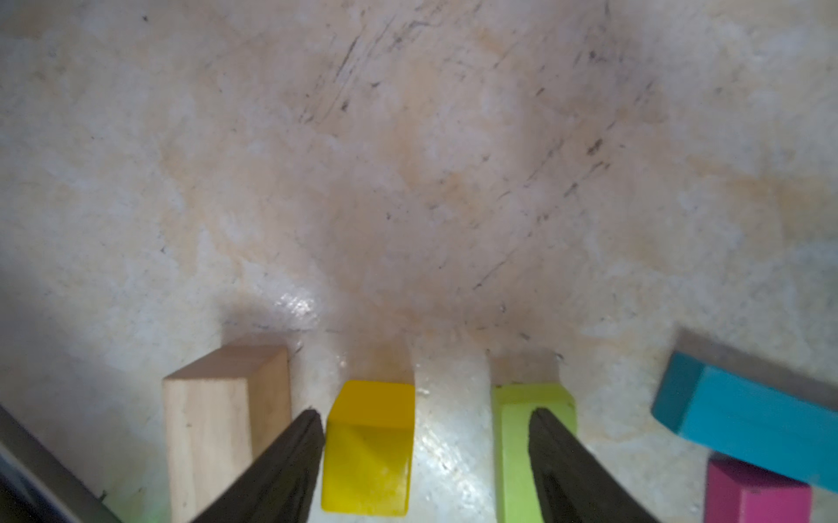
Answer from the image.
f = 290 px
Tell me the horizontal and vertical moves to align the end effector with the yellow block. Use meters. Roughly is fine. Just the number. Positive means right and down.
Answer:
-0.02, 0.01
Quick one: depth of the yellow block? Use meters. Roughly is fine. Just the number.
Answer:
0.10
